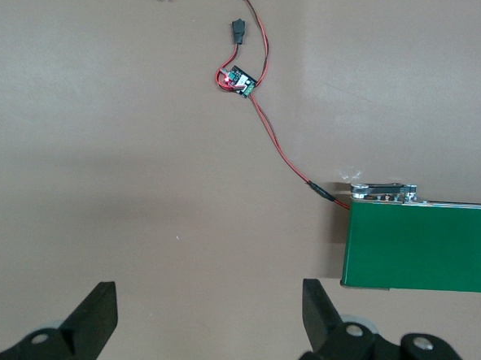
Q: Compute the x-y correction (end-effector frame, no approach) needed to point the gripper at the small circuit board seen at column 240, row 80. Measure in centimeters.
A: 2.5 cm right, then 18.0 cm up
